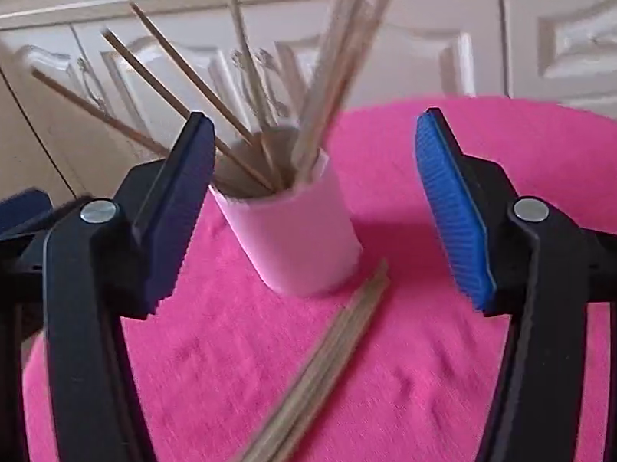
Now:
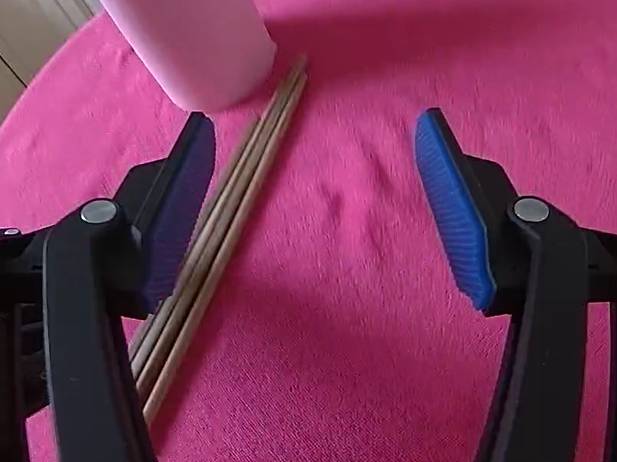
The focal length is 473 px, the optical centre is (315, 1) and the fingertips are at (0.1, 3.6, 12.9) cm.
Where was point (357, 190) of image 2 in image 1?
[426, 376]
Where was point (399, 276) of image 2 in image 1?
[452, 440]
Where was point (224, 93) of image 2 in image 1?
[313, 283]
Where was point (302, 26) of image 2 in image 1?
[385, 229]
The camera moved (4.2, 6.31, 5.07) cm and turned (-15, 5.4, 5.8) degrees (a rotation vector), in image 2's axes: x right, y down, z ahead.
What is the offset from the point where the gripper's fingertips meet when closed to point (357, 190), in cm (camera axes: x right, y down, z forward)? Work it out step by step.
In image 1: (426, 376)
Lens distortion: too large to triangulate
Depth ≈ 21.4 cm
Right of the camera ≈ 2.0 cm
Down from the camera ≈ 9.1 cm
From the fingertips = (right, down, depth) − fingertips = (2.0, 9.1, 21.4) − (0.1, 3.6, 12.9) = (1.9, 5.5, 8.5) cm
Between the fingers? no
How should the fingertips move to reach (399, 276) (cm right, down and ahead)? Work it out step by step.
In image 1: (452, 440)
Lens distortion: too large to triangulate
Depth ≈ 17.5 cm
Right of the camera ≈ 3.6 cm
Down from the camera ≈ 11.8 cm
From the fingertips = (right, down, depth) − fingertips = (3.6, 11.8, 17.5) − (0.1, 3.6, 12.9) = (3.5, 8.2, 4.6) cm
Between the fingers? no
